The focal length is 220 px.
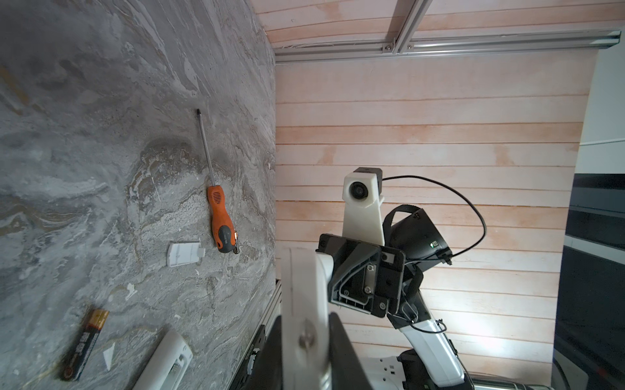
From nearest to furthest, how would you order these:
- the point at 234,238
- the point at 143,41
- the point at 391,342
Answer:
the point at 143,41
the point at 234,238
the point at 391,342

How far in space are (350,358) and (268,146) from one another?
60.0 cm

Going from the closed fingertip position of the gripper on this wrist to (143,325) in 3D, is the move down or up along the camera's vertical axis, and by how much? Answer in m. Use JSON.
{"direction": "down", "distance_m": 0.067}

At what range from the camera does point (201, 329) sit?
31.9 centimetres

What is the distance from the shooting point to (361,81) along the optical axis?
70.9 centimetres

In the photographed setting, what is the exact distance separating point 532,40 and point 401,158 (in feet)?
1.46

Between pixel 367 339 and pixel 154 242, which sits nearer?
pixel 154 242

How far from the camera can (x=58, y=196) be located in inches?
5.86

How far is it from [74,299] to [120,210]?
0.07 metres

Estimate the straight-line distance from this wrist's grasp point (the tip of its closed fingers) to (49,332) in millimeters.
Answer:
181

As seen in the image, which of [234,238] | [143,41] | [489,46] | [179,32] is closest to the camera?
[143,41]

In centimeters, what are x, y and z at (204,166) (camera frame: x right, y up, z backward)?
(-14.7, 4.7, -31.8)

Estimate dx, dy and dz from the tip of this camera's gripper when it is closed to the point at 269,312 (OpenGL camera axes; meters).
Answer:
(-0.111, -0.271, -0.582)

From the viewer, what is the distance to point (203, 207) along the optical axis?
31.8 centimetres

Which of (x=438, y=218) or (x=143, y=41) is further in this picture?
(x=438, y=218)

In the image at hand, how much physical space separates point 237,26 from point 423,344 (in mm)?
622

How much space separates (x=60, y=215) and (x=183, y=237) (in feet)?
0.43

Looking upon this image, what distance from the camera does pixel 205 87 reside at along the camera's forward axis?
0.31 meters

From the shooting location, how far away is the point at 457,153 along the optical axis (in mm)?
706

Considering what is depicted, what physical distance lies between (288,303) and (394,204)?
29.31 inches

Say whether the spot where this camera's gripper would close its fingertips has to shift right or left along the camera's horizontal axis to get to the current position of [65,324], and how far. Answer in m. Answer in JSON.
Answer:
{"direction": "left", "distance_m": 0.170}

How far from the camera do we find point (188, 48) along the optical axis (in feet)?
0.91

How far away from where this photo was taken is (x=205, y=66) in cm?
31.2

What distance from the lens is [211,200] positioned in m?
0.32

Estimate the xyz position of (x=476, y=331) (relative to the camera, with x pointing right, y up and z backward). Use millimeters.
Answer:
(591, -421, -757)

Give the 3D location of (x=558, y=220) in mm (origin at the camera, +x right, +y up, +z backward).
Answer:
(803, -55, -694)

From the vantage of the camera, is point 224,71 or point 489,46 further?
point 489,46
